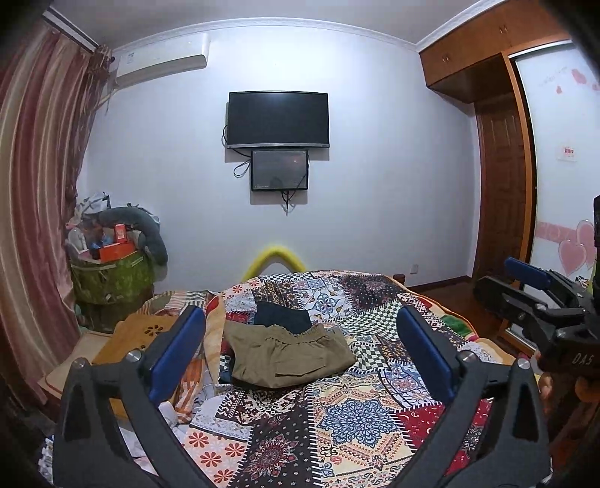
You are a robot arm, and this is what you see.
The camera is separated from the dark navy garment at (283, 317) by 0.7 m.
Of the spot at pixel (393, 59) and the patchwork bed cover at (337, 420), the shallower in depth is the patchwork bed cover at (337, 420).
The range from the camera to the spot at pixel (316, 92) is 1.4 m.
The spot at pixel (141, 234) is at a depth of 1.3 m.
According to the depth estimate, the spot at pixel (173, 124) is 1.4 m from the camera.
